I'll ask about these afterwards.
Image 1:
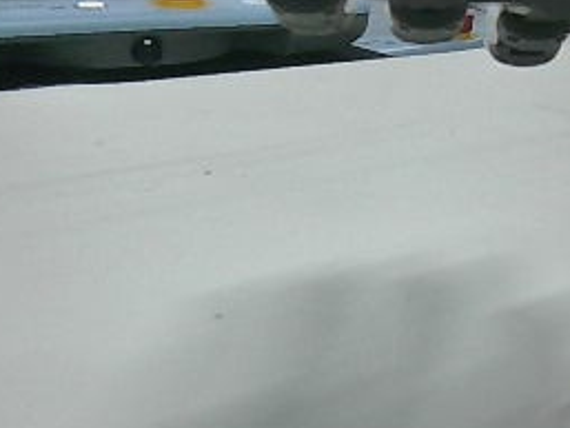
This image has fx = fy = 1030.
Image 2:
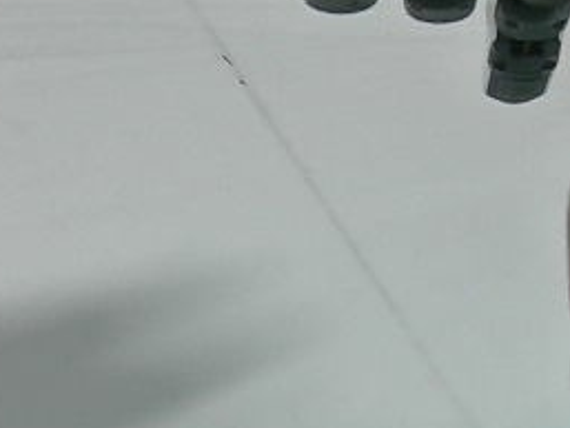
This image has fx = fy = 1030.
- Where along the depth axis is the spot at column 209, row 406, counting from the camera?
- about 387 mm
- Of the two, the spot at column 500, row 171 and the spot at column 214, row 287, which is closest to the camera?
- the spot at column 214, row 287
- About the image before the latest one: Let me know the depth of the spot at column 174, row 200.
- about 372 mm
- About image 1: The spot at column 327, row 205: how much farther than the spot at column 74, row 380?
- about 113 mm
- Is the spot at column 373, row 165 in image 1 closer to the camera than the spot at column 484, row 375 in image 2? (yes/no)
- yes
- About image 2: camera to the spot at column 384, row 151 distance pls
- about 544 mm
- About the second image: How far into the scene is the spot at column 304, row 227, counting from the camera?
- about 475 mm
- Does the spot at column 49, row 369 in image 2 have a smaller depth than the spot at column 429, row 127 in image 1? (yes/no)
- yes
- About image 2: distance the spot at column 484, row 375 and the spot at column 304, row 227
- about 111 mm
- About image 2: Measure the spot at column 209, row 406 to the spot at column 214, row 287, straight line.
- about 55 mm
